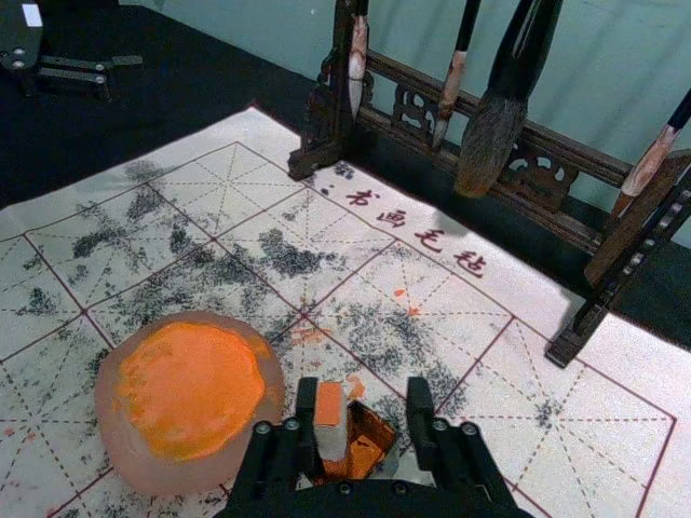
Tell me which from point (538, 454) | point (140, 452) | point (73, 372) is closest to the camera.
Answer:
point (140, 452)

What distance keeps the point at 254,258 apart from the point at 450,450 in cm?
21.2

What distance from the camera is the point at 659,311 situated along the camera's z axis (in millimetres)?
289

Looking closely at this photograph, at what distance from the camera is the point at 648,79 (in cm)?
30.5

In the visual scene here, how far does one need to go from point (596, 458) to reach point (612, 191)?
0.23m

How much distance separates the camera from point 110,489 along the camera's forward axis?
202 millimetres

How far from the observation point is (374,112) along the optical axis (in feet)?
1.13

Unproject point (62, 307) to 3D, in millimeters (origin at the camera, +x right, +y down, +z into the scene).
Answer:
(-180, 31, 270)

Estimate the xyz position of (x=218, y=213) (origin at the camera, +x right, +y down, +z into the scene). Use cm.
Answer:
(-10.0, -3.7, 34.0)

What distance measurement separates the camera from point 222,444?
0.20 metres

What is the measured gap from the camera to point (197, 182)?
367 mm

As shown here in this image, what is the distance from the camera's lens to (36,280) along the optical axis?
0.931 feet

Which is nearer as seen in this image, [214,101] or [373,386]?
[373,386]

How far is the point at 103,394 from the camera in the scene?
8.57 inches

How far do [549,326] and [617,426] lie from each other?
0.222 ft

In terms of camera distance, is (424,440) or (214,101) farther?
(214,101)

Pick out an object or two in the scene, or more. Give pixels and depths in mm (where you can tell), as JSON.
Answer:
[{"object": "small orange-stained container", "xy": [367, 440]}, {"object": "ink dish", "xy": [191, 392], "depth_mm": 218}, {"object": "block", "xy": [329, 419]}]

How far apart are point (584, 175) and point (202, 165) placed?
33.5cm
